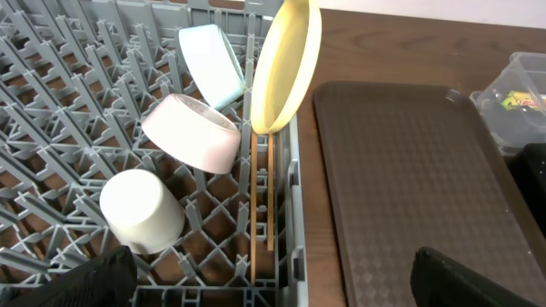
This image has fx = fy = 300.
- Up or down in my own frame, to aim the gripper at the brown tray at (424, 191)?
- down
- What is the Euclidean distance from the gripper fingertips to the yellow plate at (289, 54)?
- 37.0 cm
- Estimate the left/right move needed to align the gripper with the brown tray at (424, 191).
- 23.3 cm to the right
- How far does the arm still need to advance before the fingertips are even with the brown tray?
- 30.8 cm
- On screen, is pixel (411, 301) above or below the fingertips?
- below
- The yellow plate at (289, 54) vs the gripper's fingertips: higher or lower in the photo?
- higher
